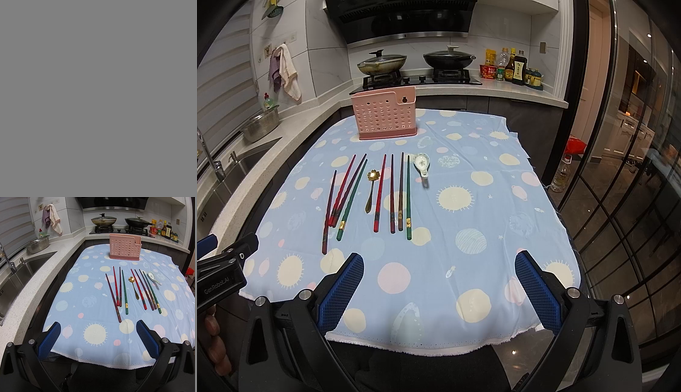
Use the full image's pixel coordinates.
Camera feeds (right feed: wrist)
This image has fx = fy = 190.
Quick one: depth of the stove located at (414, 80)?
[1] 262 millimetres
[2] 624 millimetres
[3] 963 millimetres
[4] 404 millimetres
[3] 963 millimetres
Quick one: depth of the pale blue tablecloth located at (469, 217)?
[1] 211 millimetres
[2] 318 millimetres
[2] 318 millimetres
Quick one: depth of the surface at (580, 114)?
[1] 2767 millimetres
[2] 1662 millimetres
[2] 1662 millimetres
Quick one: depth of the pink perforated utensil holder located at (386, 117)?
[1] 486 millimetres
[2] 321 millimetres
[1] 486 millimetres
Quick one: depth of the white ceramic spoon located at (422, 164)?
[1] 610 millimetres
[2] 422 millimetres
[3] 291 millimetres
[2] 422 millimetres
